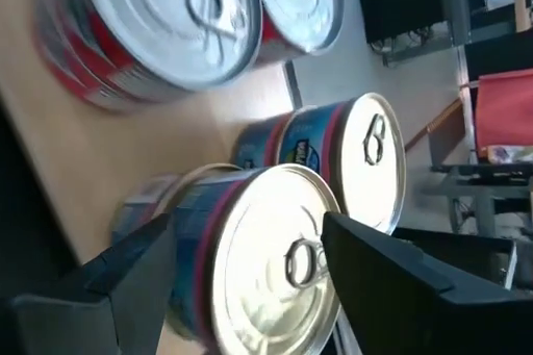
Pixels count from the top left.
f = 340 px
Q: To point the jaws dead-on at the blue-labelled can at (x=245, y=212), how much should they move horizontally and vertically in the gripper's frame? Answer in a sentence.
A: Jog 0.3 centimetres to the left and 0.2 centimetres up.
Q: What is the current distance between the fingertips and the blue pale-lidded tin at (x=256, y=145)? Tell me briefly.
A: Close to 11.1 centimetres.
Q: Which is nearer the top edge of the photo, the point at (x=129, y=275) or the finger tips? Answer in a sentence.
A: The finger tips are closer to the top edge than the point at (x=129, y=275).
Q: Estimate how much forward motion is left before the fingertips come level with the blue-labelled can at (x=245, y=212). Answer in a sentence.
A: It's 0.6 centimetres.
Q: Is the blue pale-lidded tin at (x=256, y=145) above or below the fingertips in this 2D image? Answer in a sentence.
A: In the 2D image, the blue pale-lidded tin at (x=256, y=145) is above the fingertips.
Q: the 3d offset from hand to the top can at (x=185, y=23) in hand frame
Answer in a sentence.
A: Shift 2.5 centimetres to the left, 6.3 centimetres up and 4.3 centimetres forward.
